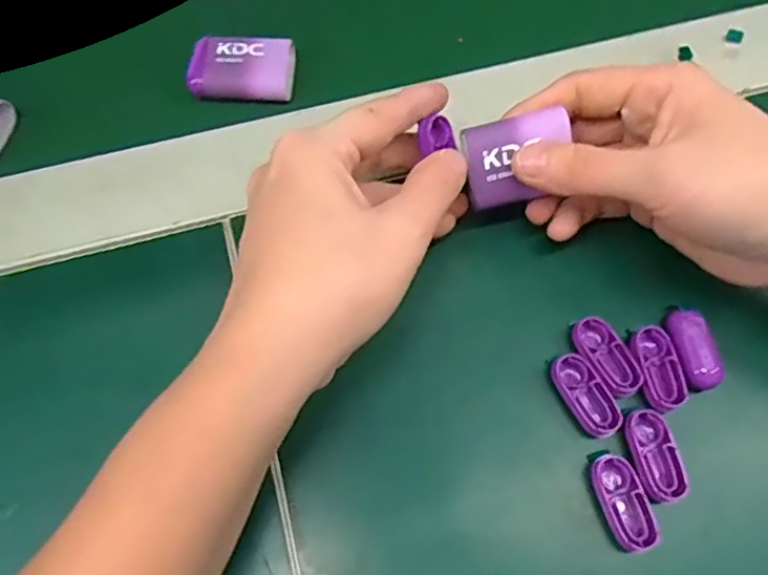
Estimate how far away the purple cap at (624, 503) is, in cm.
22.3
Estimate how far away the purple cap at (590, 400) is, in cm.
23.8
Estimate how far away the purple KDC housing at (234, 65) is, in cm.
30.4
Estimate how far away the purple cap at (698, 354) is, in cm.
24.4
